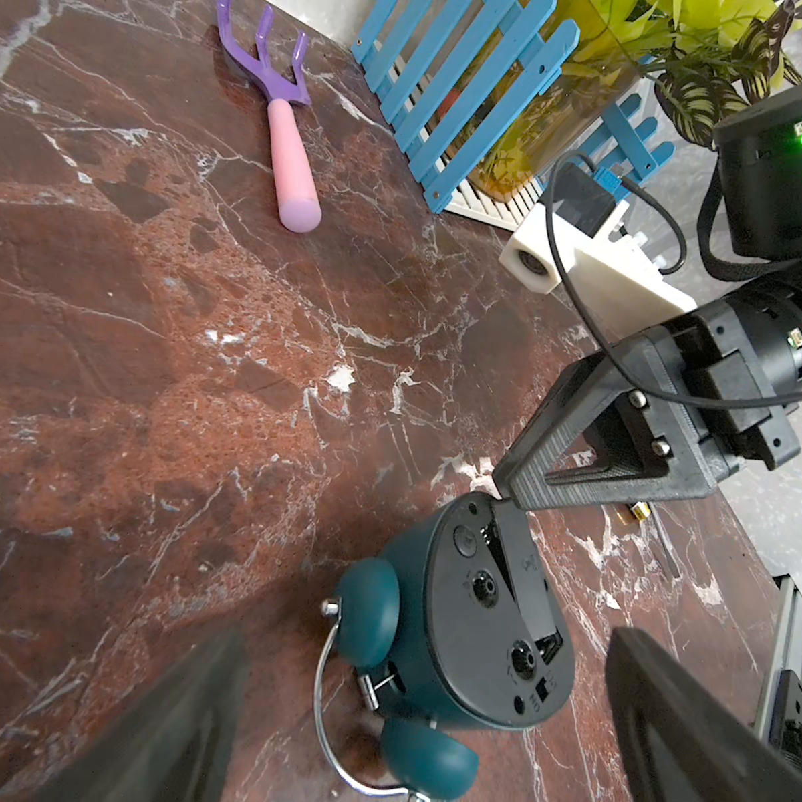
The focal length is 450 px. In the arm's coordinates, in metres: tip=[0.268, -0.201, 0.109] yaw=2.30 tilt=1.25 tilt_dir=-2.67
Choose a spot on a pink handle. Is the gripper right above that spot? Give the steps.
Pink handle: pixel (295, 182)
Where the gripper would land: (244, 709)
Offset right in the picture: about -0.045 m (measured in the arm's xy plane; from this camera angle, the point appears right of the landing spot)
Offset up in the picture: about 0.252 m
Picture right, in the arm's axes = (cos(yaw), sin(yaw)) = (cos(2.30), sin(2.30)) = (-0.666, 0.746)
Picture up, in the arm's axes = (-sin(yaw), cos(yaw)) = (-0.746, -0.666)
Move = offset right * picture right + offset up * picture up = -0.045 * (-0.666, 0.746) + 0.252 * (-0.746, -0.666) = (-0.158, -0.201) m
New position = tip + move = (0.268, -0.201) + (-0.158, -0.201) = (0.110, -0.402) m
Distance to move = sqrt((-0.158)^2 + (-0.201)^2) = 0.256 m
Lined up (within 0.02 m)? 0.256 >= 0.02, so no
